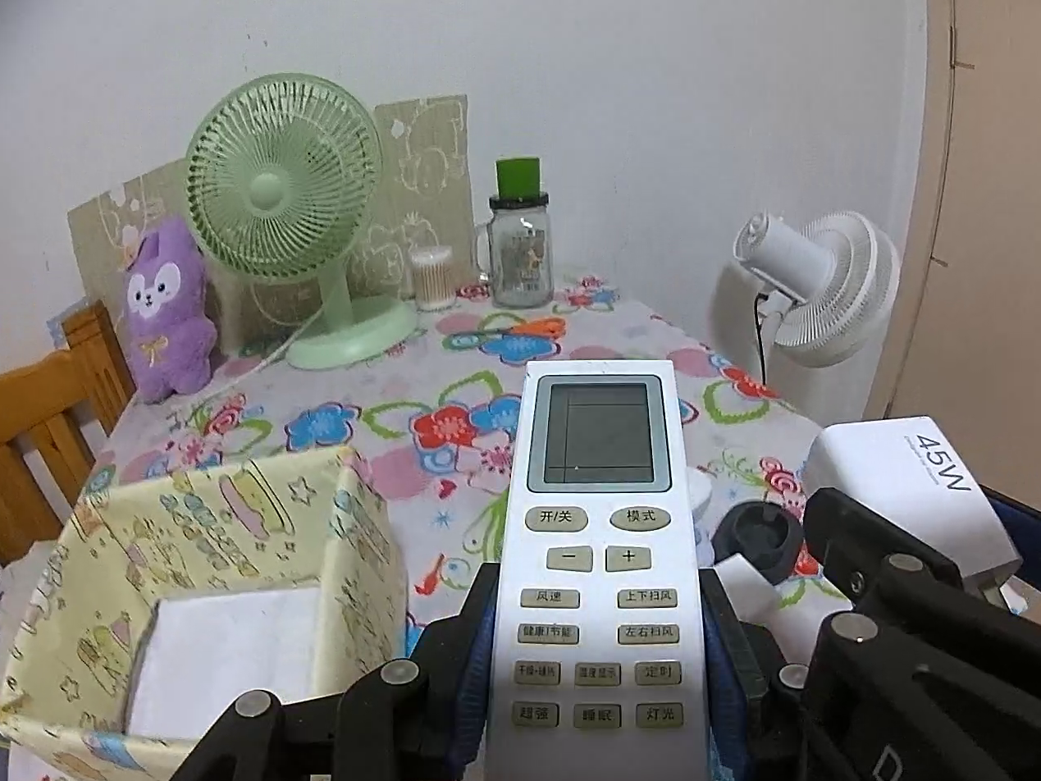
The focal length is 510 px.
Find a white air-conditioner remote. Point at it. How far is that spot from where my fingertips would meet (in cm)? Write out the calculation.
Where the fingertips would meet: at (592, 578), depth ~ 13.1 cm
White air-conditioner remote: at (599, 675), depth ~ 9.3 cm
Ahead = object depth - fingertip depth = 9.3 - 13.1 = -3.8 cm
Right of the fingertips ~ 0.1 cm
Down from the fingertips ~ 1.0 cm
Total distance = sqrt(ahead**2 + right**2 + down**2) = sqrt((-3.8)**2 + 0.1**2 + 1.0**2) = 3.9 cm
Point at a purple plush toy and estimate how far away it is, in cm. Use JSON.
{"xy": [171, 331], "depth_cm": 43.5}
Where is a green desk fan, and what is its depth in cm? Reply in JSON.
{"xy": [285, 157], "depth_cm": 33.3}
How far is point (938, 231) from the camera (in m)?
0.930
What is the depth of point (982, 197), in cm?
78.3
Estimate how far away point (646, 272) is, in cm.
83.0
